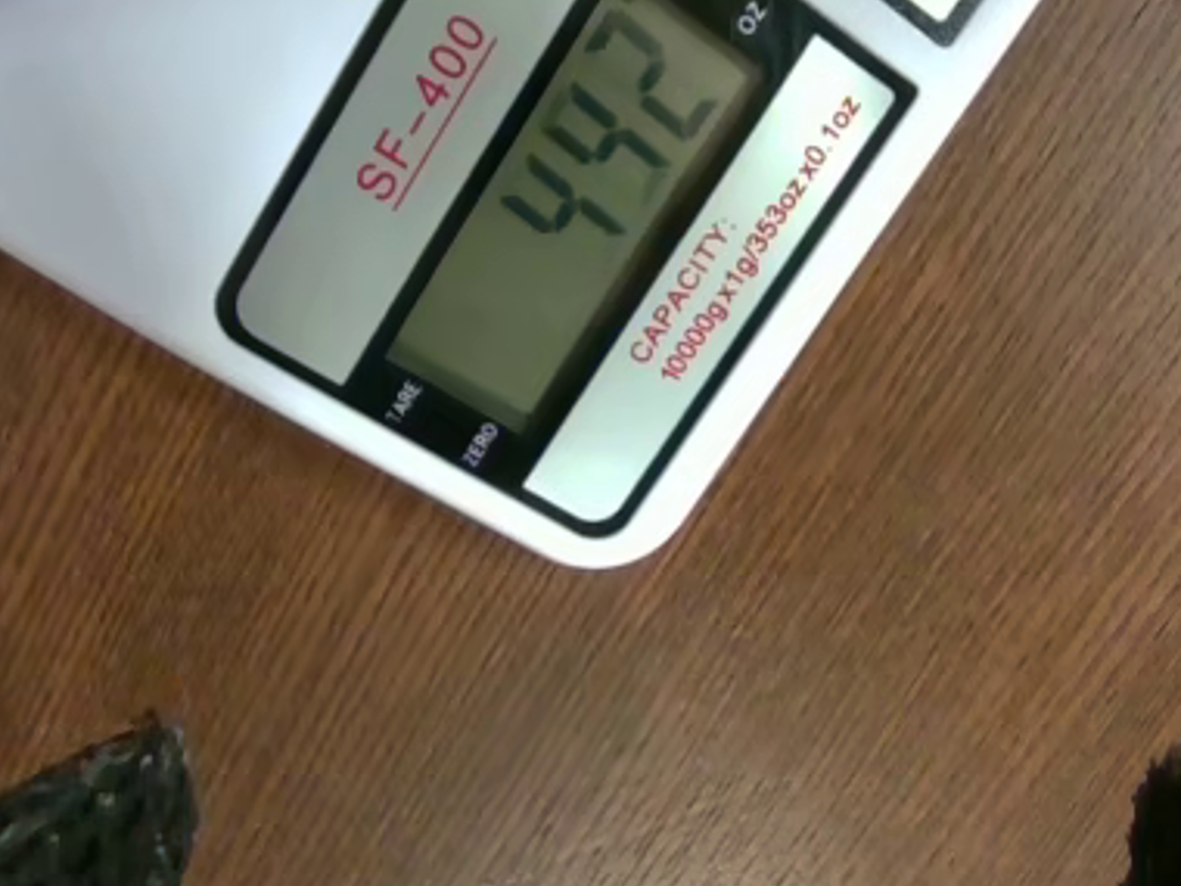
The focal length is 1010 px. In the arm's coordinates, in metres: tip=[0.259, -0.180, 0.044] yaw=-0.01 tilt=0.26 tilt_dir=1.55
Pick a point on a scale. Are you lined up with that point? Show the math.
Scale: pixel (91, 160)
Where the gripper would land: (677, 595)
Error right in the image ≈ -0.065 m
Error up in the image ≈ 0.059 m
Image right, in the arm's axes = (cos(yaw), sin(yaw)) = (cos(-0.01), sin(-0.01)) = (1.000, -0.010)
Image up, in the arm's axes = (-sin(yaw), cos(yaw)) = (0.010, 1.000)
Move = error right × image right + error up × image up = -0.065 × (1.000, -0.010) + 0.059 × (0.010, 1.000) = (-0.064, 0.060) m
Target = tip + move = (0.259, -0.180) + (-0.064, 0.060) = (0.195, -0.120) m
Length of the move = √((-0.064)² + 0.060²) = 0.088 m
Lined up (within 0.02 m)? 0.088 ≥ 0.02, so no
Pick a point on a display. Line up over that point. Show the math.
Display: pixel (588, 175)
Where the gripper would land: (677, 595)
Error right in the image ≈ -0.011 m
Error up in the image ≈ 0.059 m
Image right, in the arm's axes = (cos(yaw), sin(yaw)) = (cos(-0.01), sin(-0.01)) = (1.000, -0.010)
Image up, in the arm's axes = (-sin(yaw), cos(yaw)) = (0.010, 1.000)
Move = error right × image right + error up × image up = -0.011 × (1.000, -0.010) + 0.059 × (0.010, 1.000) = (-0.010, 0.059) m
Target = tip + move = (0.259, -0.180) + (-0.010, 0.059) = (0.249, -0.121) m
Length of the move = √((-0.010)² + 0.059²) = 0.060 m
Already lined up (within 0.02 m)? 0.060 ≥ 0.02, so no
